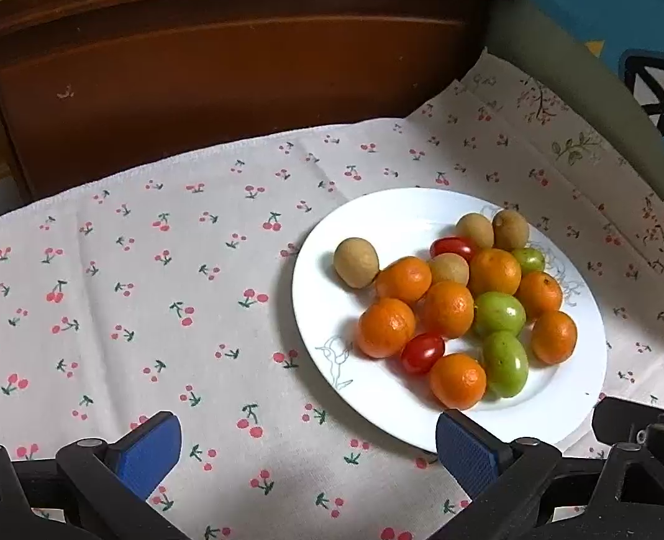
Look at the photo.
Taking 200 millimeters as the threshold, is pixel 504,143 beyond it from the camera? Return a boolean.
true

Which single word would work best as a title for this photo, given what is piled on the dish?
Fruit

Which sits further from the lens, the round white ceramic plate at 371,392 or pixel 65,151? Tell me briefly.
Looks like pixel 65,151.

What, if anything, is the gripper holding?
Nothing

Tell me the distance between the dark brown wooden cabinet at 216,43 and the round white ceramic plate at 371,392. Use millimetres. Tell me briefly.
Looks like 292 millimeters.

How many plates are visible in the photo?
There is one plate.

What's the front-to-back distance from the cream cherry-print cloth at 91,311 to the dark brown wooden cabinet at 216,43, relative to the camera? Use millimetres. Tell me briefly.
Approximately 81 millimeters.

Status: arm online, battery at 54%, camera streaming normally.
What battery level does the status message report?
54%

